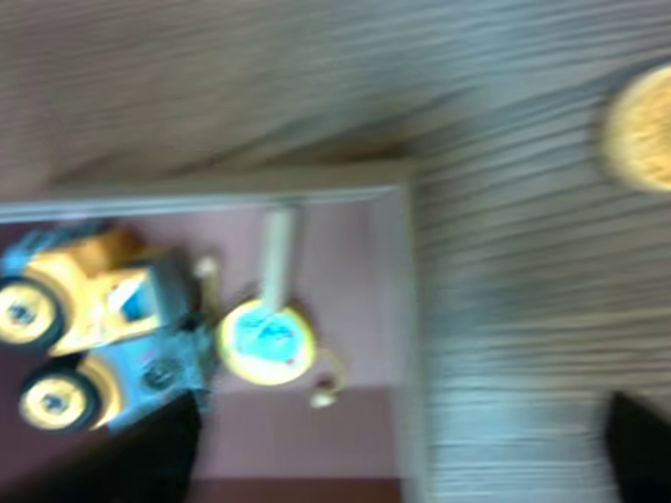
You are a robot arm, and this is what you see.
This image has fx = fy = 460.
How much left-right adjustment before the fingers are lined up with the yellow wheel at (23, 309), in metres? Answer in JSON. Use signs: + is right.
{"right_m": -0.154}
